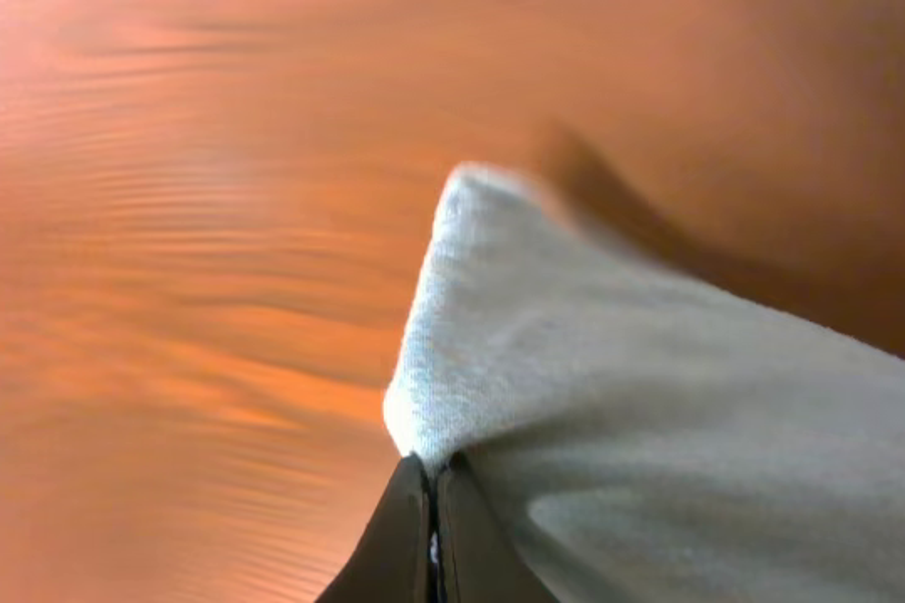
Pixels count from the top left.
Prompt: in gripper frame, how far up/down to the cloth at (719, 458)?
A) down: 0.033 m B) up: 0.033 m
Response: A

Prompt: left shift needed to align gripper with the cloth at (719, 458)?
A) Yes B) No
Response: B

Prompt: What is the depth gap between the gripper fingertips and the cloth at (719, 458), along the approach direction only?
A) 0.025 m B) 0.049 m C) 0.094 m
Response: B

